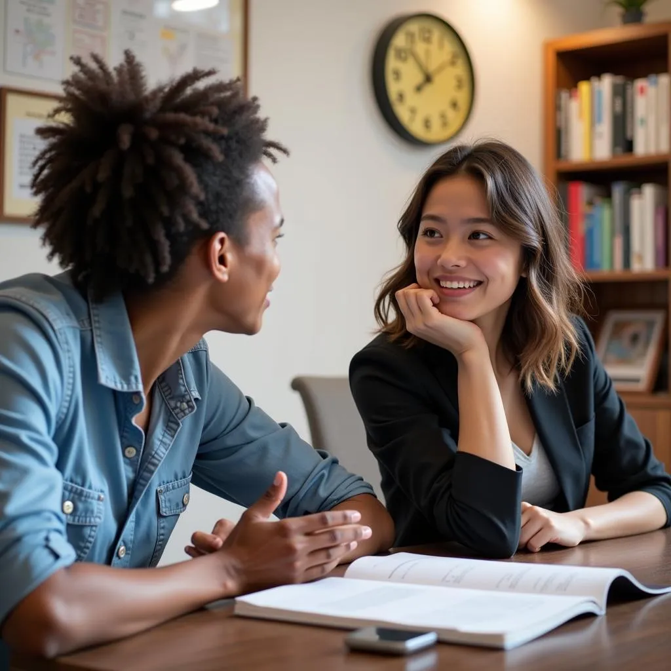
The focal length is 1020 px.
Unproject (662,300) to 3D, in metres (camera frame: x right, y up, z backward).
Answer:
(1.28, 0.14, -3.99)

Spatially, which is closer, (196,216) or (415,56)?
(196,216)

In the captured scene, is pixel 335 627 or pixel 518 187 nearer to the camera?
pixel 335 627

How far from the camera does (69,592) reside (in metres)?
0.98

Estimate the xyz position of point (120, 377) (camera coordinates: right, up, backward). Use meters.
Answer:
(-0.26, -0.05, -1.23)

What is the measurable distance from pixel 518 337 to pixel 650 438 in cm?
191

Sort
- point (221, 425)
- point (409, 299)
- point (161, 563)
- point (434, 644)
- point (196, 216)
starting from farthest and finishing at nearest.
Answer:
1. point (161, 563)
2. point (409, 299)
3. point (221, 425)
4. point (196, 216)
5. point (434, 644)

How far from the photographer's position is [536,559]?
1.47 metres

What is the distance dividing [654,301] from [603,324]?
215 mm

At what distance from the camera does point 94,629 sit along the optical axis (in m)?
0.96

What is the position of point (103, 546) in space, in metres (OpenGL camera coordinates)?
(-0.28, -0.26, -1.26)

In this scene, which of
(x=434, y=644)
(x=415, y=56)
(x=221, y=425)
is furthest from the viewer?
(x=415, y=56)

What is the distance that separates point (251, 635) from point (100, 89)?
0.66 metres

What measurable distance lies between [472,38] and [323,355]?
1395mm

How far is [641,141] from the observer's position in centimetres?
380

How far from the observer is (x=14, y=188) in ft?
8.25

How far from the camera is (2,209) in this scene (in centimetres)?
249

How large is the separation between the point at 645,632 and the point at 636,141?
10.1 feet

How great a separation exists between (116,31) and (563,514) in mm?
1821

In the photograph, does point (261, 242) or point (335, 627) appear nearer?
point (335, 627)

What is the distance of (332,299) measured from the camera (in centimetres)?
333

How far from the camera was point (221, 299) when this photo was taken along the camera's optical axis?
1295 millimetres

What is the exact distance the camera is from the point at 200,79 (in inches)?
50.6
